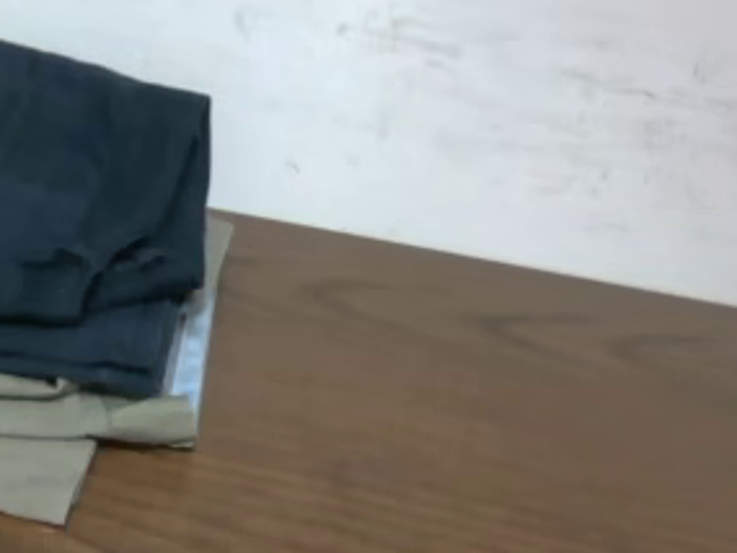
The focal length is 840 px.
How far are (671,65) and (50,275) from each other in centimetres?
42.6

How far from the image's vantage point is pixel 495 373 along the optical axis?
49.9cm

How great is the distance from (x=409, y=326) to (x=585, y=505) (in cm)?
15.7

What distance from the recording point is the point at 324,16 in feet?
1.798

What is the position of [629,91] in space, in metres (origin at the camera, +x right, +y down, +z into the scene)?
(0.167, -0.119, 0.591)

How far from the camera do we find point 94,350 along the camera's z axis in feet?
1.121

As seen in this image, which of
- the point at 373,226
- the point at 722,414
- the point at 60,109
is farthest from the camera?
the point at 373,226

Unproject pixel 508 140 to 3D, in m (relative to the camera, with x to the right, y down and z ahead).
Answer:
(0.091, -0.091, 0.598)

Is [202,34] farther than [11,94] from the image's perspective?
Yes

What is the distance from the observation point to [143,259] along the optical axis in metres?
0.400

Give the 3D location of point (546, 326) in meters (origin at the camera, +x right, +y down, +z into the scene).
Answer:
(0.113, 0.034, 0.570)

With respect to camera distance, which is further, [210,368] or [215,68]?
[215,68]

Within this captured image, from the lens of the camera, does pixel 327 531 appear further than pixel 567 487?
No

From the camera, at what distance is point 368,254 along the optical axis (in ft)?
1.964

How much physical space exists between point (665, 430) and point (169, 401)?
0.288 meters

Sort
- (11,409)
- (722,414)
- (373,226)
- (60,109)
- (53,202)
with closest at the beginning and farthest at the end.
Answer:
(11,409) → (53,202) → (60,109) → (722,414) → (373,226)

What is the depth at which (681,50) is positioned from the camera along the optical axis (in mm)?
583

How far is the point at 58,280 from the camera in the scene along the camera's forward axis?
1.142 feet

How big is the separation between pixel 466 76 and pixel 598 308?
0.606ft

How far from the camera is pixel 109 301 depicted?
368 mm

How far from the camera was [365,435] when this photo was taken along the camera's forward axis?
0.413 metres

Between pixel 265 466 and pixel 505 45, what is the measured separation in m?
0.332

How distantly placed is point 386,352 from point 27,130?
235 millimetres
